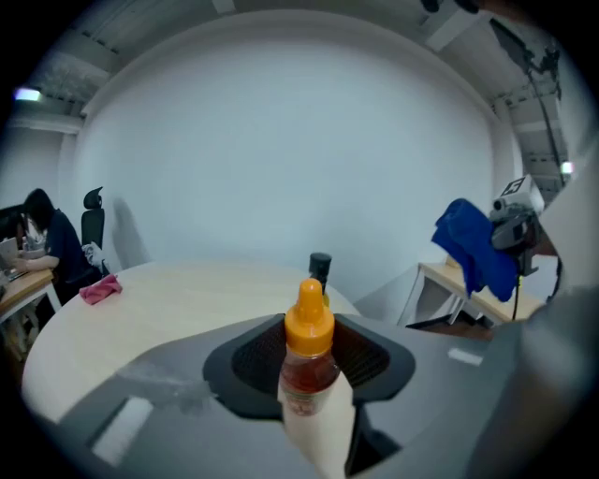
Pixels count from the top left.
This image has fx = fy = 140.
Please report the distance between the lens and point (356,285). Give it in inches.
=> roughly 34.0 inches
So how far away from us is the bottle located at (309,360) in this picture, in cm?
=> roughly 8.7 centimetres
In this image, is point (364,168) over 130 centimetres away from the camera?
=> no
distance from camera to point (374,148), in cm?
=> roughly 63.8 centimetres
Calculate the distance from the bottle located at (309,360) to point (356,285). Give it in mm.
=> roughly 878 millimetres
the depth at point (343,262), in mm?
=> roughly 816 millimetres
